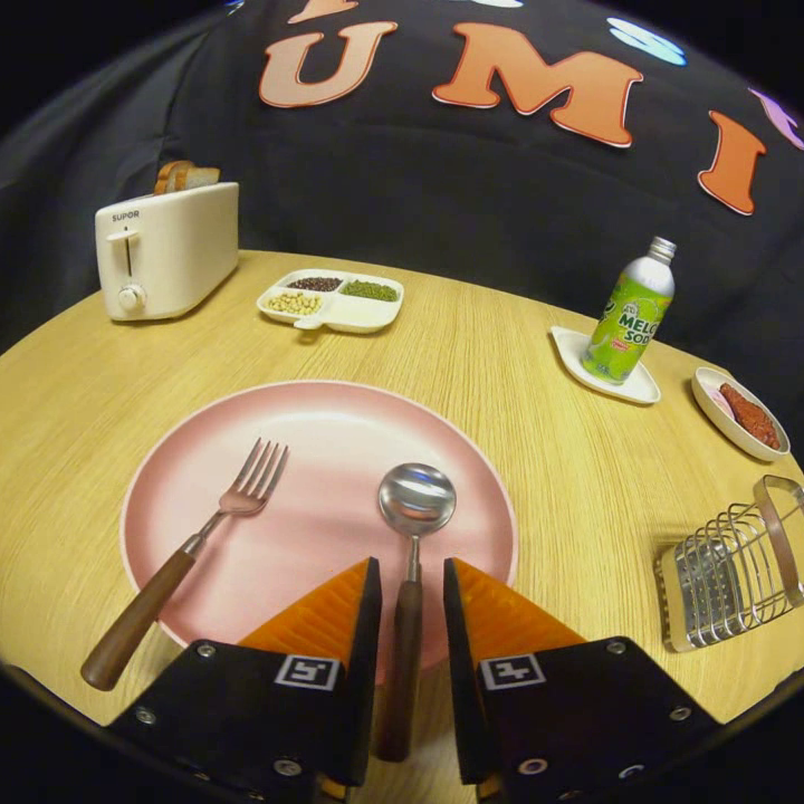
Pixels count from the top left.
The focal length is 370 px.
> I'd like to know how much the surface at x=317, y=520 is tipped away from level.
roughly 1°
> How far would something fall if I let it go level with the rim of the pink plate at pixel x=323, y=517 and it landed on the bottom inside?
roughly 0.9 in
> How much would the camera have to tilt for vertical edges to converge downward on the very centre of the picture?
roughly 50°
